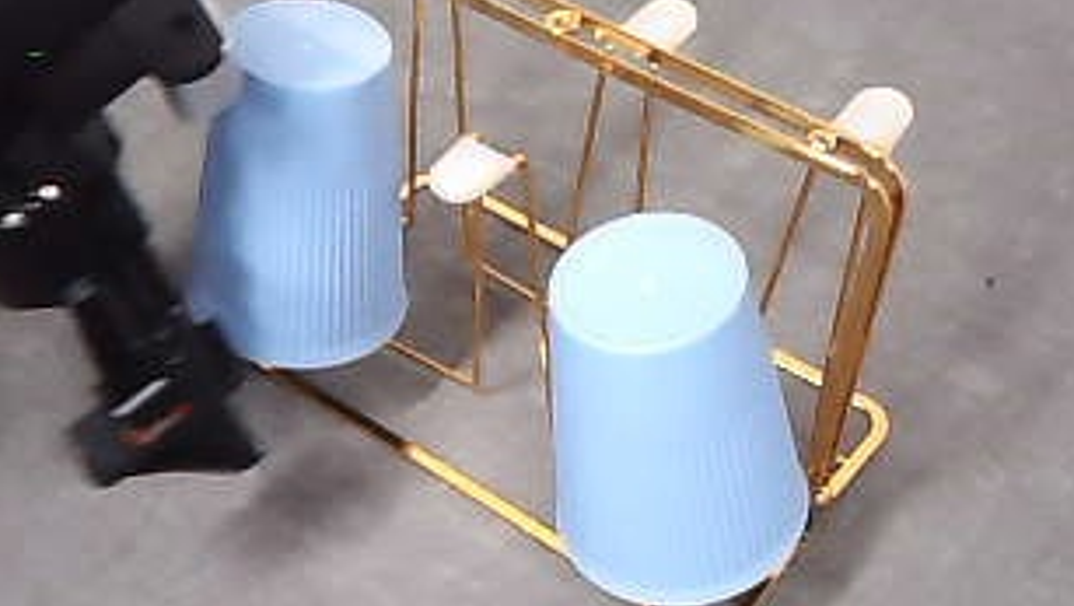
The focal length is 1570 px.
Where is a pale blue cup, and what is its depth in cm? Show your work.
Location: (683, 499)
Edge pixels: (555, 416), (782, 404)
Size in pixels = √((782 - 555)² + (416 - 404)²) = 227 px
Real size ≈ 6.5 cm
Distance = focal length × real size / size in pixels = 1570 × 6.5 / 227 = 45.0 cm
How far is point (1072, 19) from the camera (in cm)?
71.2
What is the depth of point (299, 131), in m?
0.474
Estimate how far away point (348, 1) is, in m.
0.745
